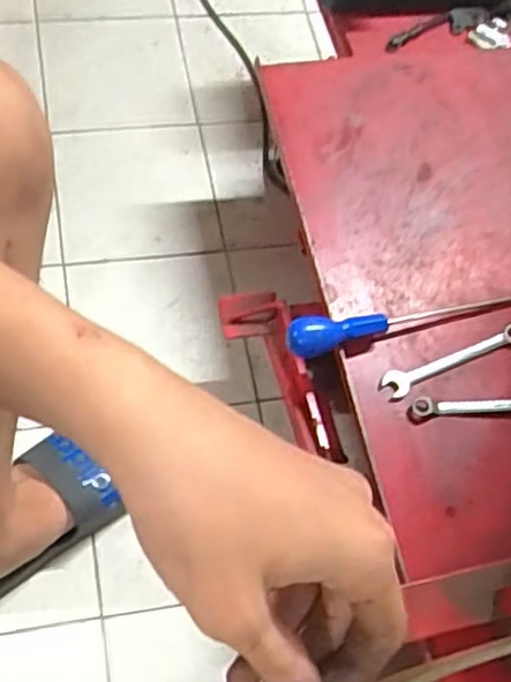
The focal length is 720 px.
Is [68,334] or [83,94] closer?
[68,334]

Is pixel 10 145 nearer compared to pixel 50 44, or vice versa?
pixel 10 145

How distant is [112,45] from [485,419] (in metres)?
0.673

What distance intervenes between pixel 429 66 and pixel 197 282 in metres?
0.348

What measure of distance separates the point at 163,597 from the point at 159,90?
0.621 metres

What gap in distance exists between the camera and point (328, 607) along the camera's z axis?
0.281 m

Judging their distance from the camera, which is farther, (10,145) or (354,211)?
(354,211)

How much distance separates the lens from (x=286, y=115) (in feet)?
2.438

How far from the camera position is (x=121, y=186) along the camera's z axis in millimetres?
881

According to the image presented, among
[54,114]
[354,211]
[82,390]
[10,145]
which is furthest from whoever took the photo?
[54,114]

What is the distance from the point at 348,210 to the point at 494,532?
314mm

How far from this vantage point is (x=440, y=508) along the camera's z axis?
61.1 cm

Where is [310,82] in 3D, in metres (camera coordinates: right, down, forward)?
(0.055, -0.264, 0.745)

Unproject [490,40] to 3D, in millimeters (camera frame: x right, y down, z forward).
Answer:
(255, -329, 819)

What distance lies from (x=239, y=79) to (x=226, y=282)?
0.935ft

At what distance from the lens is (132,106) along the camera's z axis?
918 mm

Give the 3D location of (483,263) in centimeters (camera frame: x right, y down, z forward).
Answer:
(21.3, -7.3, 70.5)

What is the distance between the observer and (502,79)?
79.6 cm

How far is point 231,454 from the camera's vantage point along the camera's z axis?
0.755ft

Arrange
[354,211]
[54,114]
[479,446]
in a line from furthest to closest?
[54,114], [354,211], [479,446]

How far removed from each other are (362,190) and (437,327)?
15.3cm

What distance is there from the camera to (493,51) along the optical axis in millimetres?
813

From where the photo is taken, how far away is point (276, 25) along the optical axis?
102.9 cm
